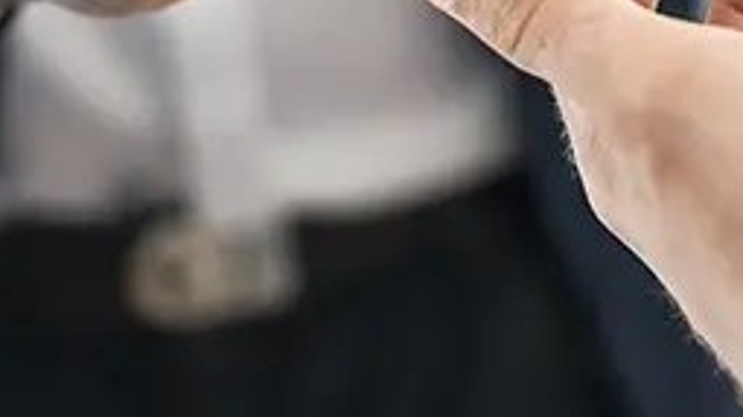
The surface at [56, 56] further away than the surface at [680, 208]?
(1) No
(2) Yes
(2)
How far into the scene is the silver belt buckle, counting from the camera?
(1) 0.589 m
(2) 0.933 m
(2)
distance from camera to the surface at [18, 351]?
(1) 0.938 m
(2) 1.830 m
(1)
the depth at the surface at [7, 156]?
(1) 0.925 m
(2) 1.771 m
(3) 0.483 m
(1)
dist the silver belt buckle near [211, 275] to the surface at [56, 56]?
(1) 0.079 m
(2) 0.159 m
(1)
